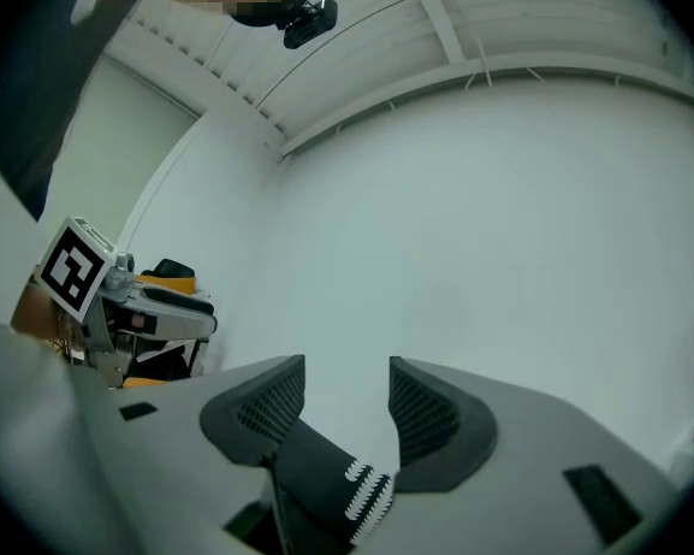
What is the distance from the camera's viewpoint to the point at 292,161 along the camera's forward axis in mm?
1928

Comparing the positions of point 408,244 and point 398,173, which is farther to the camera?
point 398,173

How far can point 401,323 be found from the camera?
23.26 inches

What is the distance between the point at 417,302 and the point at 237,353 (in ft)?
3.947

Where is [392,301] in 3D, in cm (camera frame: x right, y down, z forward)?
(16.3, 8.6, 63.9)

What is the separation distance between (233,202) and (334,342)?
1.656 m

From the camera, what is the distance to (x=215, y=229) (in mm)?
1408

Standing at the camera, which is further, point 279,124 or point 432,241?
point 279,124

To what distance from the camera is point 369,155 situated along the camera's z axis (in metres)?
1.078

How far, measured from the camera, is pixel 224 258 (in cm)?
147.1

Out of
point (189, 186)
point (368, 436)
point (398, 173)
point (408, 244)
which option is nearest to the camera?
point (368, 436)

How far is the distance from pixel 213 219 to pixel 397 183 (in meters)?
1.568

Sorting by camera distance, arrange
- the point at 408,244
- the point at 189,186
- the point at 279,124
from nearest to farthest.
the point at 408,244
the point at 189,186
the point at 279,124

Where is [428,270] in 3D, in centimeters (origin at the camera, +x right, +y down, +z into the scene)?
(28.3, -2.3, 60.1)

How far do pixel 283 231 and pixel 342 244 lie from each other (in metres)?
0.662

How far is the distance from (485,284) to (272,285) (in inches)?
43.89

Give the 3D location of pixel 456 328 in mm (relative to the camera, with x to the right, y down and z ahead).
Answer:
(322, 152, 486)

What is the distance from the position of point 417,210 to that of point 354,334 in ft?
1.867

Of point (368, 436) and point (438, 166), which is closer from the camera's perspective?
point (368, 436)

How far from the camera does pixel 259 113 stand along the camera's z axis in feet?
4.789

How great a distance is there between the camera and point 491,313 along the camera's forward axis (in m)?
0.441

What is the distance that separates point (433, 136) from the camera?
816 millimetres

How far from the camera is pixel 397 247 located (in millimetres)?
709
